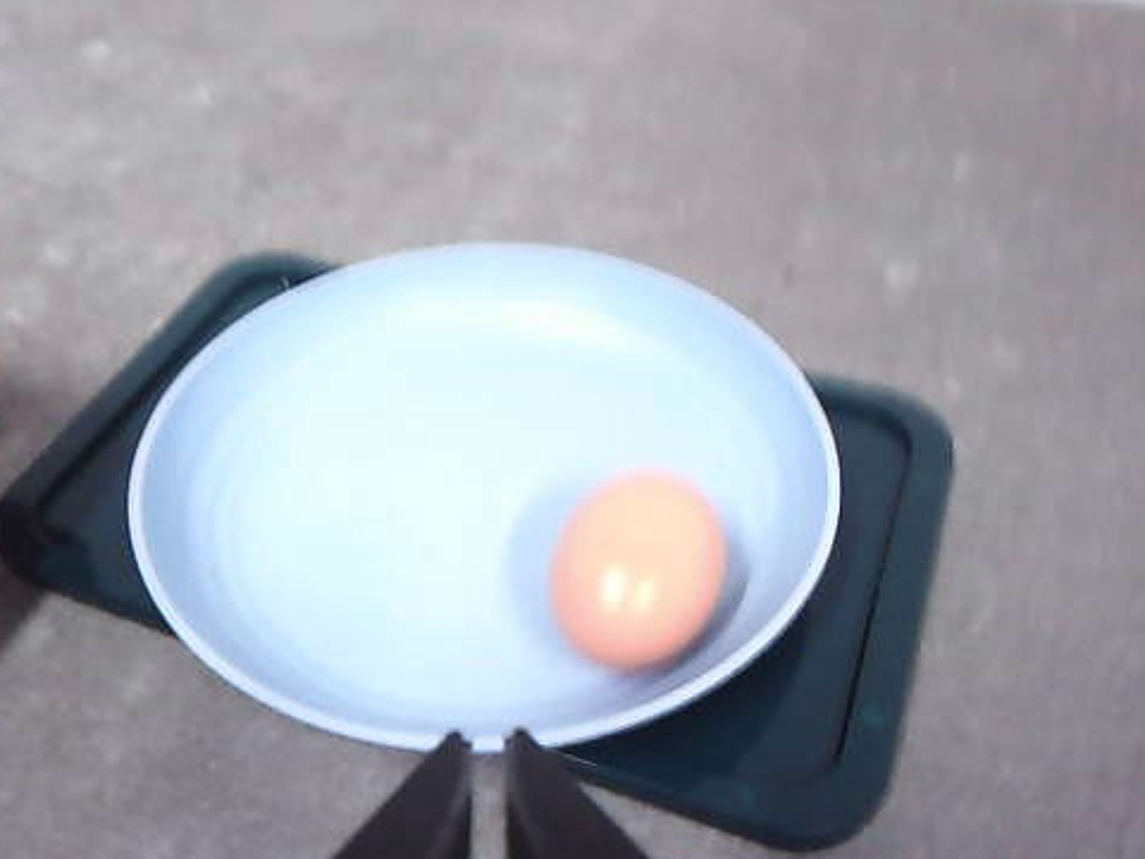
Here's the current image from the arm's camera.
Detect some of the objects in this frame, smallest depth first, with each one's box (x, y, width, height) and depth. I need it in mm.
- orange round object: [551, 472, 177, 198]; 263 mm
- light blue plate: [129, 243, 711, 509]; 327 mm

